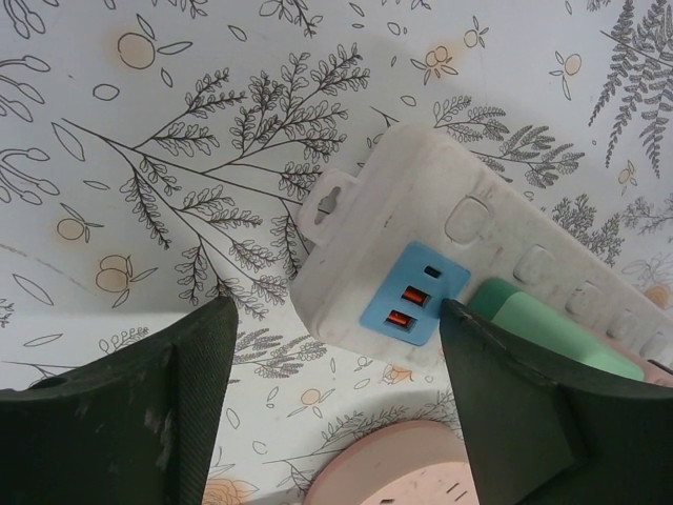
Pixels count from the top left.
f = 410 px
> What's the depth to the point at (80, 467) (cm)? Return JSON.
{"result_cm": 6.3}
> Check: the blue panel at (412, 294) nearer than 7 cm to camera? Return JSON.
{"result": false}
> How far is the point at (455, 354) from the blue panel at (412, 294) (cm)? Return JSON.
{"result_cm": 2.8}
